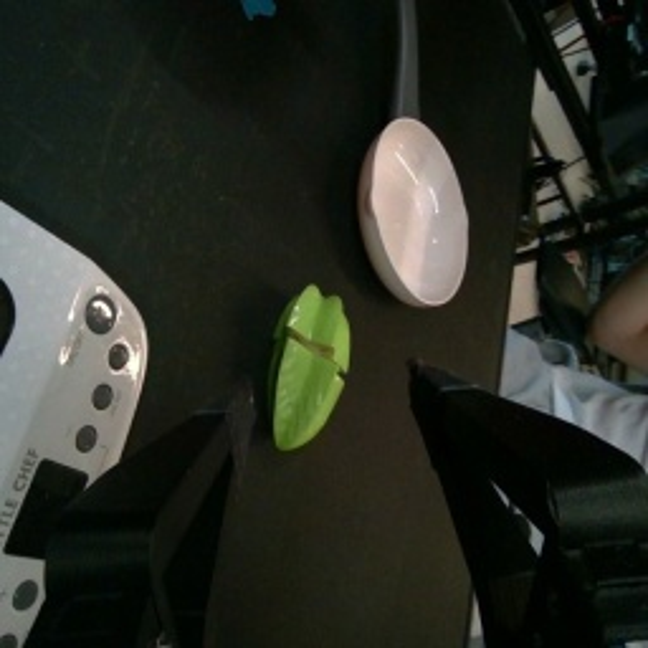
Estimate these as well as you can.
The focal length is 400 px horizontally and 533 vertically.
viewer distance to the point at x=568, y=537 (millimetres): 71
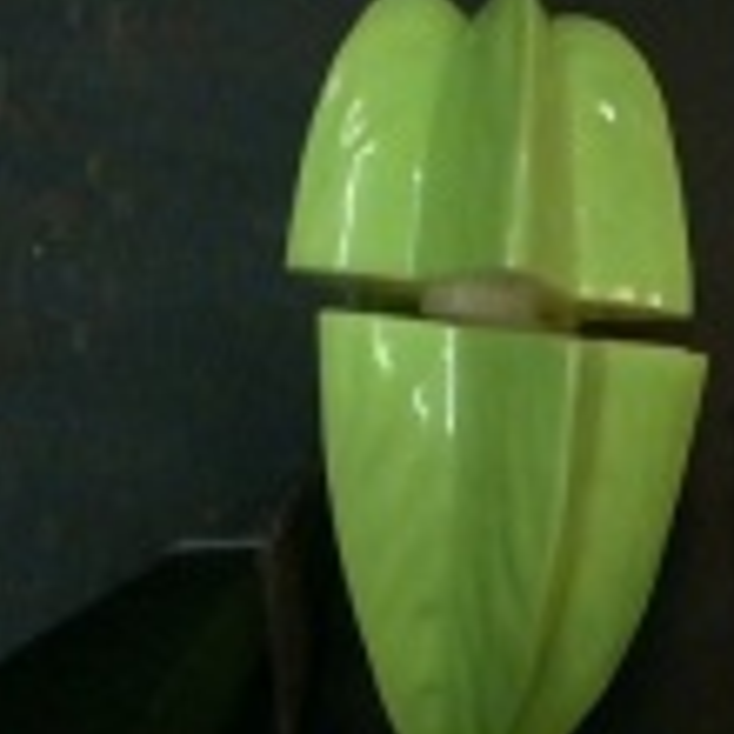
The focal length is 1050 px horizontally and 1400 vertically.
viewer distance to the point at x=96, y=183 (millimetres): 152
